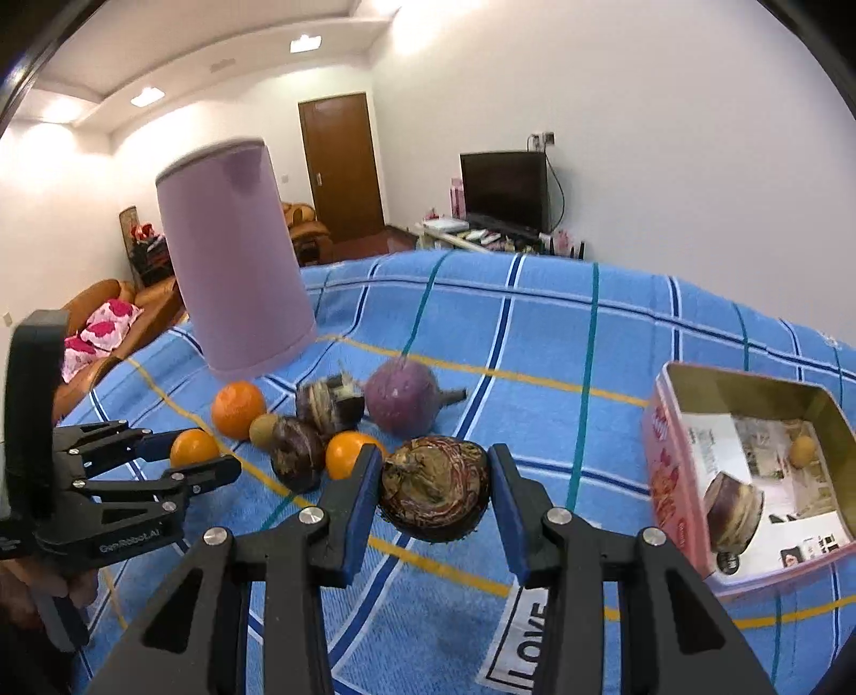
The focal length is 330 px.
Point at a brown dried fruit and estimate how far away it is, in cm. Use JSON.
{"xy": [435, 484], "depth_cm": 9.8}
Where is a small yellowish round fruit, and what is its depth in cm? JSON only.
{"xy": [262, 425], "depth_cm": 20.5}
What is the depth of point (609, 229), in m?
1.254
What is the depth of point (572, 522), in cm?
7.0
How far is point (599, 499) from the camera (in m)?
0.156
